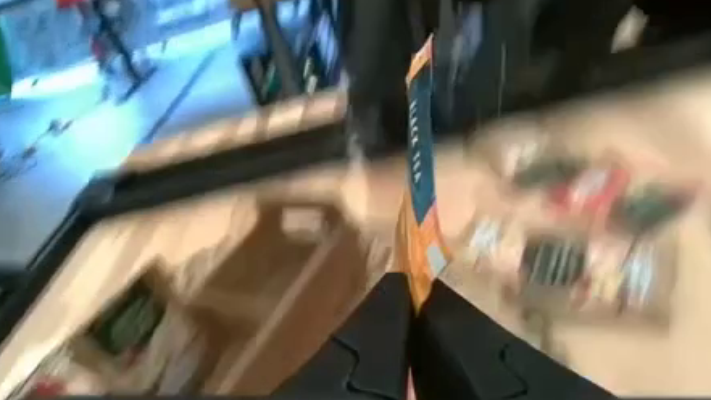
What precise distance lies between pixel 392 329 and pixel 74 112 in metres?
4.515

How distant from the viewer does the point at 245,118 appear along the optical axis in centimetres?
68.9

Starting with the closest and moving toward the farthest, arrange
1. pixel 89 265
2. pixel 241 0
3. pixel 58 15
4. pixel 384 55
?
1. pixel 384 55
2. pixel 89 265
3. pixel 241 0
4. pixel 58 15

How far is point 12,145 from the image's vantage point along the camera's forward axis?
3.720 meters

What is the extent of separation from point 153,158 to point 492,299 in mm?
483

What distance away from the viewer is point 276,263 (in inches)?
13.95

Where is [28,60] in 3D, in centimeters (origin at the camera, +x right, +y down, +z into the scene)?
(-260.7, -111.0, 417.7)

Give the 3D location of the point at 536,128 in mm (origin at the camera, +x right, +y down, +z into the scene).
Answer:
(158, -63, 455)

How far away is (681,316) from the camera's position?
26.4 cm

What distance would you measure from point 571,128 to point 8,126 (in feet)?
15.066

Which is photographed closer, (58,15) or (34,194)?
(34,194)

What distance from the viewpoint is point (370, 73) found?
15.2 centimetres

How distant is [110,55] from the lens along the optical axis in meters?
4.156

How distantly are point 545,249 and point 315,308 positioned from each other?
0.151 meters

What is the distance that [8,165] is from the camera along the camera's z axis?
11.569ft

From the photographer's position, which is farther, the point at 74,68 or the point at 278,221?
the point at 74,68

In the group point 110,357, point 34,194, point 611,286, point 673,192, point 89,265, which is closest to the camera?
point 110,357

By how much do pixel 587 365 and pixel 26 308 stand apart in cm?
45.6

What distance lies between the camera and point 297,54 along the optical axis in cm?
188.1

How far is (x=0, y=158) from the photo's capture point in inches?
141.24

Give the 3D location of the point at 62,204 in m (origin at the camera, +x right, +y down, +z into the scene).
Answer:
(-1.551, 0.022, 2.769)

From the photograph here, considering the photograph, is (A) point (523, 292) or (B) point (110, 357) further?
(A) point (523, 292)

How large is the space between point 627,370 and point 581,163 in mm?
187
